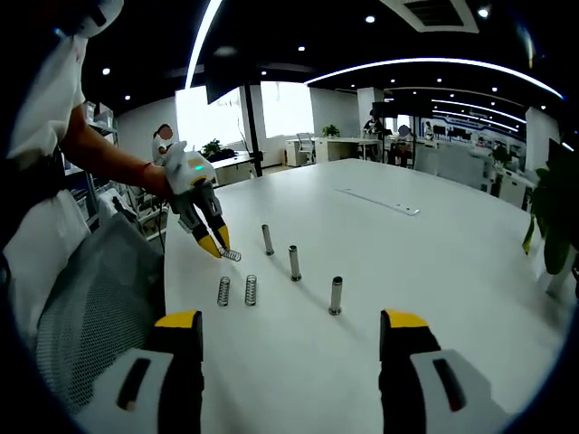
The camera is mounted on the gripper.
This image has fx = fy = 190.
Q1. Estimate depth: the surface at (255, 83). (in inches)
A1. 155.1 in

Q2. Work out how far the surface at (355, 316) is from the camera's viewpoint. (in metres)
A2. 0.213 m

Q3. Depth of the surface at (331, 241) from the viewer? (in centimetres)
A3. 37.2 cm

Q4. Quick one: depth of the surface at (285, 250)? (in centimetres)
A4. 36.0 cm

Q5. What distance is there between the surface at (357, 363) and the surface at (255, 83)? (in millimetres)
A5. 5499 mm

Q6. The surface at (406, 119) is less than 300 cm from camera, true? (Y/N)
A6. N

